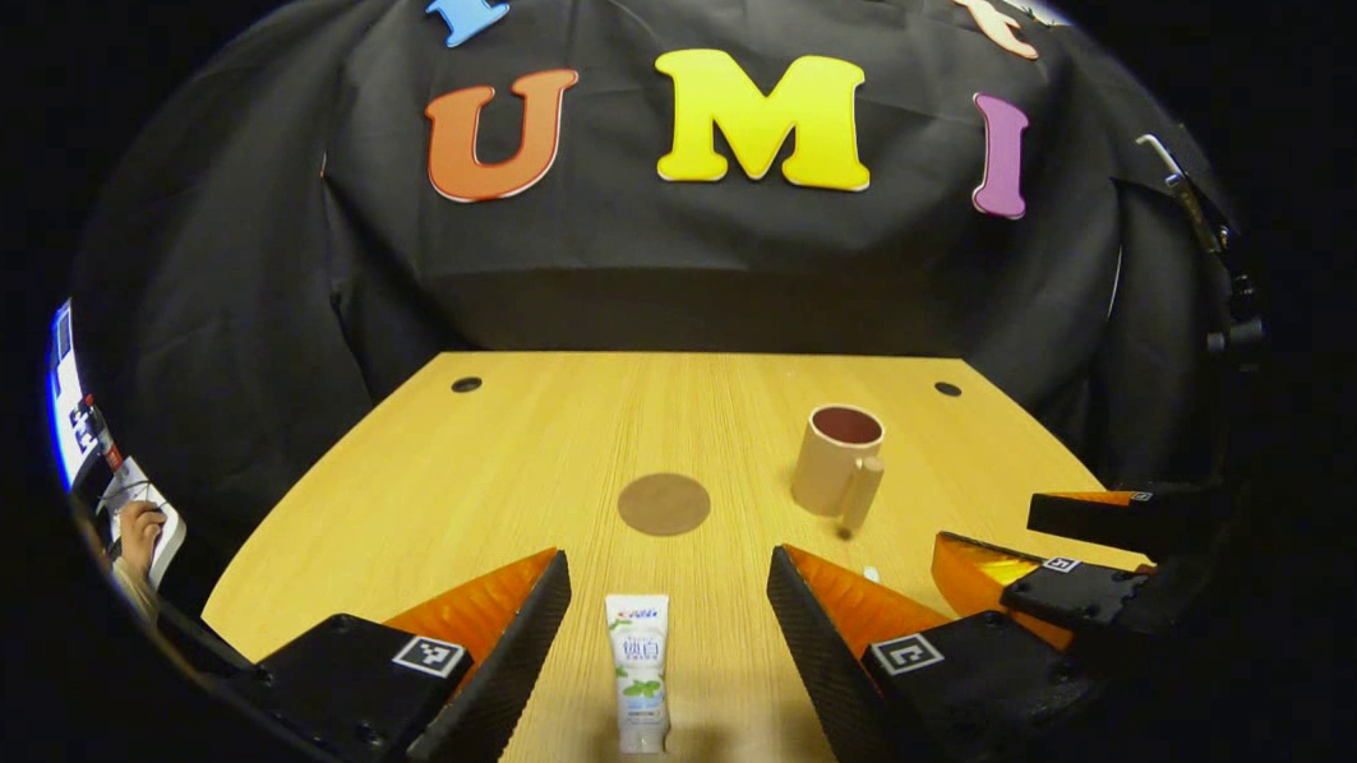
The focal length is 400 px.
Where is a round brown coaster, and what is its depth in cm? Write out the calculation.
Pixel: (664, 503)
Endpoints: (617, 503), (710, 503)
Apparent size = 710 - 617 = 93 px
Actual size ≈ 8.6 cm
Depth = focal length * actual size / apparent size = 400 * 8.6 / 93 = 37.0 cm
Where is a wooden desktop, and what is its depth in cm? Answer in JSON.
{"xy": [577, 434], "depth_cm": 45.8}
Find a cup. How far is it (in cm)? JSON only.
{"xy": [839, 462], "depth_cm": 31.0}
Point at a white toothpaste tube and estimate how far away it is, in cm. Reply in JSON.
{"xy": [640, 673], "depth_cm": 19.0}
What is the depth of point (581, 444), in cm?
44.1
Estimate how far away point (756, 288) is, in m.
0.619
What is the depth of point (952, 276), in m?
0.593
